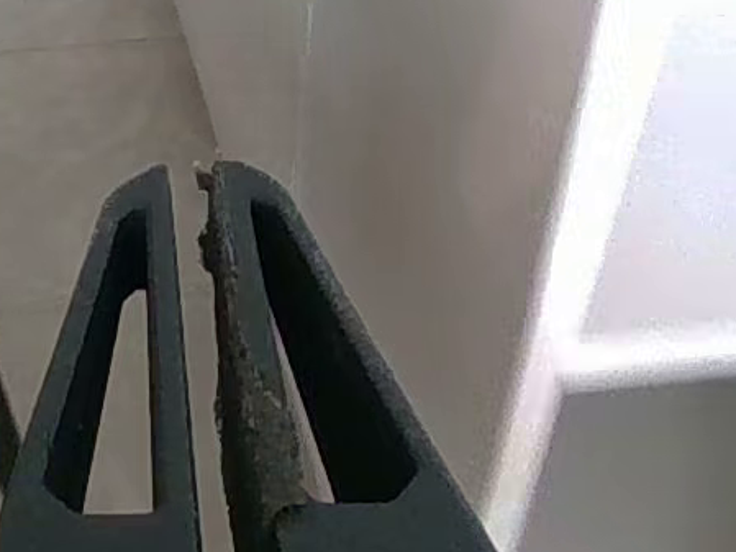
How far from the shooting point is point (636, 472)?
84.3cm

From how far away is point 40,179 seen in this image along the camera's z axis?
4.202 ft

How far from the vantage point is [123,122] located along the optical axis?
4.563 ft

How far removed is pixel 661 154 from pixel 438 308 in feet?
0.438

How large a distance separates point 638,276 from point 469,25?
0.127 m

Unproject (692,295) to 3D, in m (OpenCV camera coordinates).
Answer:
(0.126, 0.007, 0.470)

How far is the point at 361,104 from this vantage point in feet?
1.996

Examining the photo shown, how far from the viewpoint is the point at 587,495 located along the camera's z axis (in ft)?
2.699

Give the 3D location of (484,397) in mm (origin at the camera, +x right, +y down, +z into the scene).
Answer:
(44, 50, 464)

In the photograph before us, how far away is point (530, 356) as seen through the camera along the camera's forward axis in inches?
16.70

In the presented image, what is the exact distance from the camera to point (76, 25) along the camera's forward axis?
1.597 metres

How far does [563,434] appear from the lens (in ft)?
2.849

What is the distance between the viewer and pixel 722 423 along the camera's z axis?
88.9 cm

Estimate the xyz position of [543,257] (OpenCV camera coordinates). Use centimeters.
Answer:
(5.8, -0.7, 39.8)
